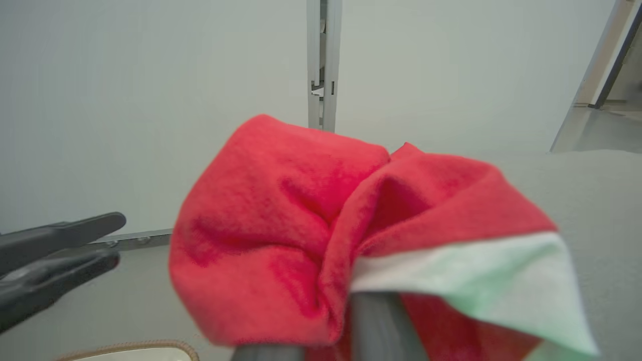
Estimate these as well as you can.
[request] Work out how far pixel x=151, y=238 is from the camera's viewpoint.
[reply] About 32.6in.
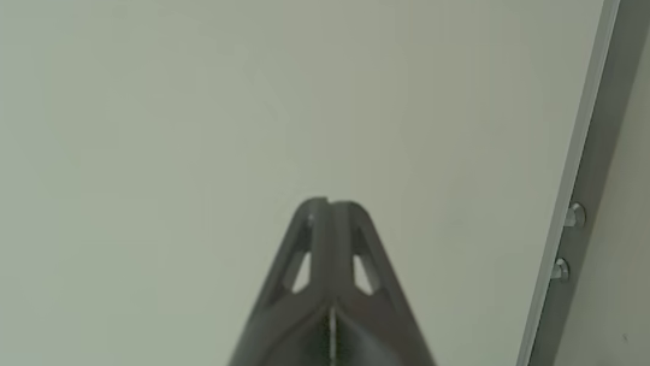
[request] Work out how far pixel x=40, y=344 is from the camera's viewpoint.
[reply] About 31.3in.
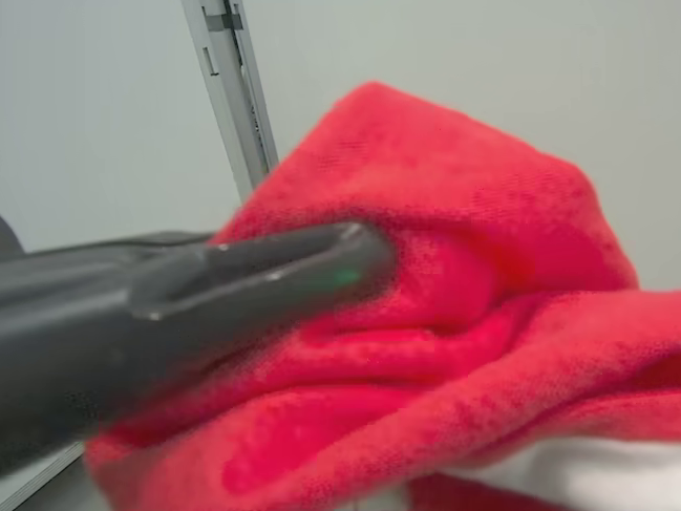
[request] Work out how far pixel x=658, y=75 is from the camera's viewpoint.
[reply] About 19.3in.
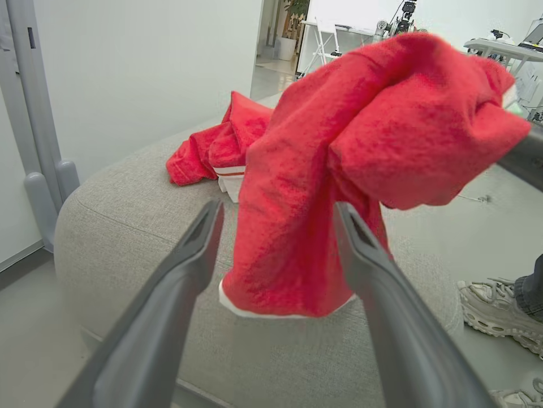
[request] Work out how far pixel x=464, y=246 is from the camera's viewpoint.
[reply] About 41.7in.
